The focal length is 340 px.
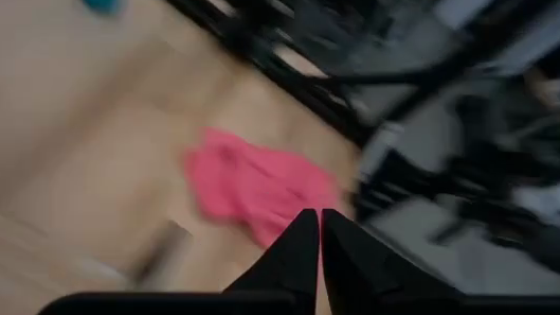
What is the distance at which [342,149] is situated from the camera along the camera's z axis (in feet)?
2.682

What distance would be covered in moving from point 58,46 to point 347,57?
101.07 inches

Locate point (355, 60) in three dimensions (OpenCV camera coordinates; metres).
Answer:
(0.630, -0.804, 2.876)

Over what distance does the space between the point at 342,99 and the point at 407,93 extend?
16.1 cm

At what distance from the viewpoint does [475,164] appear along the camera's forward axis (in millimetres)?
773

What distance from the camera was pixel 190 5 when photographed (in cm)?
72.2

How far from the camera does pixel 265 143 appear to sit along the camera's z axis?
660 millimetres

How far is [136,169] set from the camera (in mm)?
476

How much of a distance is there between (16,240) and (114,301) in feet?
1.219

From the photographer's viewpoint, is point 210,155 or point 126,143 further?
point 210,155

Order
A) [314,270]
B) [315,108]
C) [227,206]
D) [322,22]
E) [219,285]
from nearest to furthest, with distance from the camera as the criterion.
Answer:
1. [314,270]
2. [219,285]
3. [227,206]
4. [315,108]
5. [322,22]

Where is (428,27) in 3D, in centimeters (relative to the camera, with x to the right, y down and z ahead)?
(163.3, -143.3, 376.0)

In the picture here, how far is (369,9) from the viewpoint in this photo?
8.910ft

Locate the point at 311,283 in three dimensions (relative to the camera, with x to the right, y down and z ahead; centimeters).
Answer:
(0.6, 2.3, 6.2)

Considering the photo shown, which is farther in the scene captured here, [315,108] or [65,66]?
[315,108]

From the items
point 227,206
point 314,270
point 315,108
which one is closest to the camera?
point 314,270

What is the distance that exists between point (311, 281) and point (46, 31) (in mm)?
600

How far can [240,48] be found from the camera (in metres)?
0.748

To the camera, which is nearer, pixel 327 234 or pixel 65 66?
pixel 327 234

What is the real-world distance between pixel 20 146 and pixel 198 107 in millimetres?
269

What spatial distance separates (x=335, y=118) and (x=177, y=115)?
1.338 feet

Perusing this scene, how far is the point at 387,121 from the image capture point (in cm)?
84.1

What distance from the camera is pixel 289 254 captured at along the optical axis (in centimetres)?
7.2
